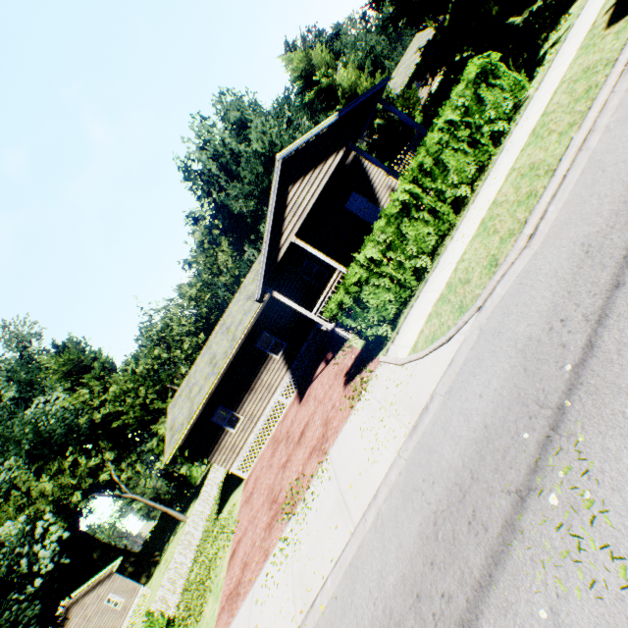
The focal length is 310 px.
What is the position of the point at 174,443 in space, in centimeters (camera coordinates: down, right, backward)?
(709, -768, -1725)

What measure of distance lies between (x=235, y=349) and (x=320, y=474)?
36.0ft

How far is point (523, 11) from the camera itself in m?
10.0

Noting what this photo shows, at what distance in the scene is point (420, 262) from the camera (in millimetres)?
9555

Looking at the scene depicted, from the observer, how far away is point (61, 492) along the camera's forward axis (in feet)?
115

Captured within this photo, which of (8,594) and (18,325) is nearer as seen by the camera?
(8,594)

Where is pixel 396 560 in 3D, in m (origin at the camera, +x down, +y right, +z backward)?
(3.59, 1.21, -4.57)

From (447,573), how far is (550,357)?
2.94m

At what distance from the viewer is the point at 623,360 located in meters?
3.26

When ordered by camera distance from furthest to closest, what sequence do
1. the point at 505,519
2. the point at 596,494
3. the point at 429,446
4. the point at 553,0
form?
the point at 553,0, the point at 429,446, the point at 505,519, the point at 596,494

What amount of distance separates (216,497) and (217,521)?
7261mm

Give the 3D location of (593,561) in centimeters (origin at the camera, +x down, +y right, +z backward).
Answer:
(208, 234, -263)

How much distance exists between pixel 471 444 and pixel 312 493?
5.56m

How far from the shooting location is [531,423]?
3.82m

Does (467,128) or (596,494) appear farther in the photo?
(467,128)

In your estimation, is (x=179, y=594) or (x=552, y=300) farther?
(x=179, y=594)

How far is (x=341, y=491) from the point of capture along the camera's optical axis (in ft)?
23.2

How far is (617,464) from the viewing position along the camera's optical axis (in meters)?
2.83

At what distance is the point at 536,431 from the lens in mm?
3707

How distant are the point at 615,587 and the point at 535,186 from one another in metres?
6.66

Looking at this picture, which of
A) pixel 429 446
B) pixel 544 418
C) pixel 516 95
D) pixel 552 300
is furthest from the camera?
pixel 516 95

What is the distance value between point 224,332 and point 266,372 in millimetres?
4329

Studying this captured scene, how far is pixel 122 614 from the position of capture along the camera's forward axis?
29.4 m
